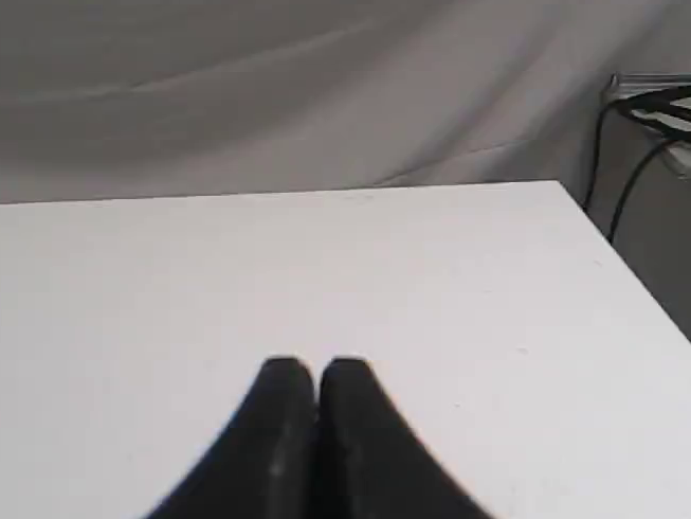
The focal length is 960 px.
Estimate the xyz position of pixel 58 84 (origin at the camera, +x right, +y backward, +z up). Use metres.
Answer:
(-0.360, -1.192, 0.220)

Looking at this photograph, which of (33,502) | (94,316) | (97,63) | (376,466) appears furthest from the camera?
(97,63)

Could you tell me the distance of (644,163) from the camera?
4.319 ft

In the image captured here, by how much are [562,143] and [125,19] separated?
0.692 meters

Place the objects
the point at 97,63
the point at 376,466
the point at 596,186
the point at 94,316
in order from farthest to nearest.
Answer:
the point at 596,186, the point at 97,63, the point at 94,316, the point at 376,466

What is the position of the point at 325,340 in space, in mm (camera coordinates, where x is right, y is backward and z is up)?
(-11, -549, -46)

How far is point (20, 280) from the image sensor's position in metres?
0.604

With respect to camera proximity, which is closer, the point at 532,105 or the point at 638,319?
the point at 638,319

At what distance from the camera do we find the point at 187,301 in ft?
1.914

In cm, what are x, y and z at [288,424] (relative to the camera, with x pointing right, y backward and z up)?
(-0.6, -9.7, -1.6)

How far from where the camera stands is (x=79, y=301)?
582 millimetres

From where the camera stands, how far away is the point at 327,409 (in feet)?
0.335

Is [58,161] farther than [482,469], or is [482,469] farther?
[58,161]

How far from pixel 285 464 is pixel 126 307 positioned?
1.656 ft

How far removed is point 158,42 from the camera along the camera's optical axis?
1.200 metres

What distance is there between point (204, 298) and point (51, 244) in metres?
0.132

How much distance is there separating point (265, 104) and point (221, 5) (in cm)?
15.8

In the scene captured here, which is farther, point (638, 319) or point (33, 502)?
point (638, 319)

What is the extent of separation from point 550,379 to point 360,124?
88.3 centimetres

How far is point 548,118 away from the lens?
1448 millimetres

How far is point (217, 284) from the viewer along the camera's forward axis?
602mm

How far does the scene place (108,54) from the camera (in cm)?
118.9

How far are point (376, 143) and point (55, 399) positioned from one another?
93.6cm
